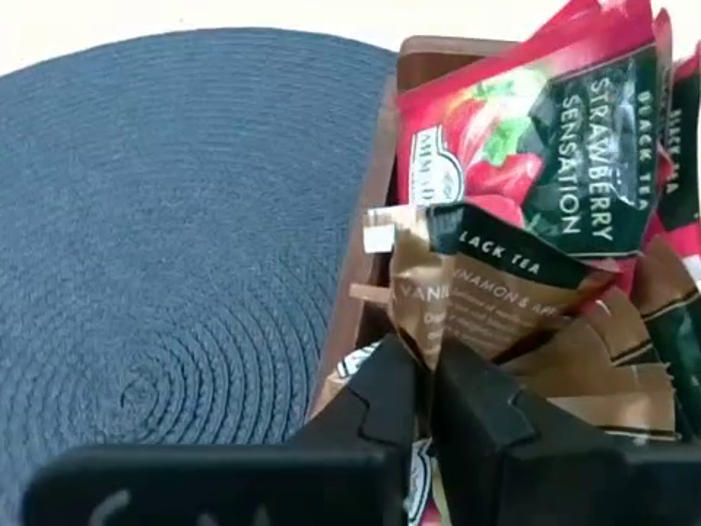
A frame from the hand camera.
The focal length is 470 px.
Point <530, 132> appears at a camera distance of 90 millimeters.
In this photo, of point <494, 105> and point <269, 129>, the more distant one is point <269, 129>.
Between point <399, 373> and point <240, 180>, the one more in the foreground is point <399, 373>.
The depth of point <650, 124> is 82 millimeters.
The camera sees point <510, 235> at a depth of 84 millimeters.
